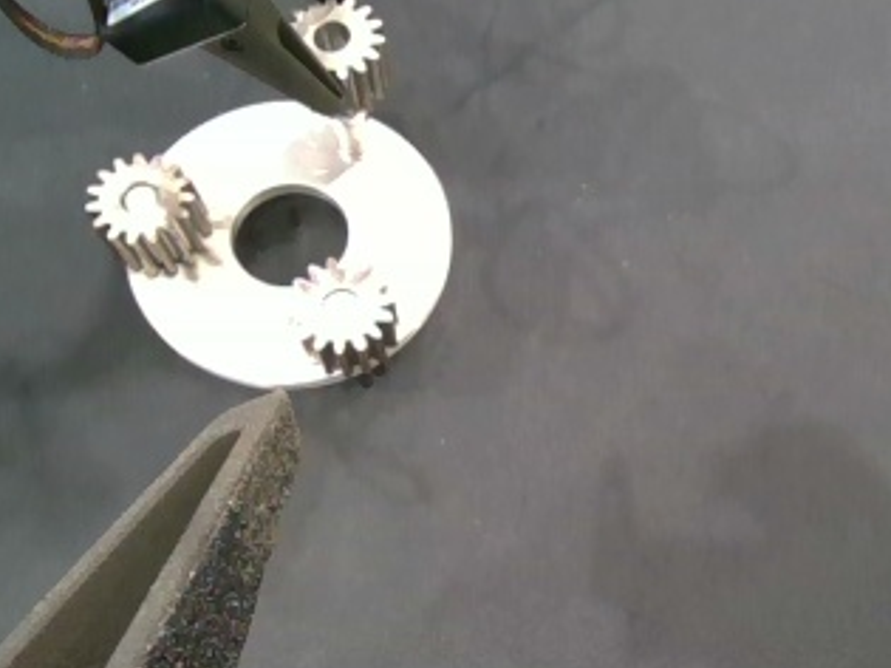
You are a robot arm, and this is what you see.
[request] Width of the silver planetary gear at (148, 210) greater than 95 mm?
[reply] nope
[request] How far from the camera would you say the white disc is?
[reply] The camera is separated from the white disc by 405 mm.
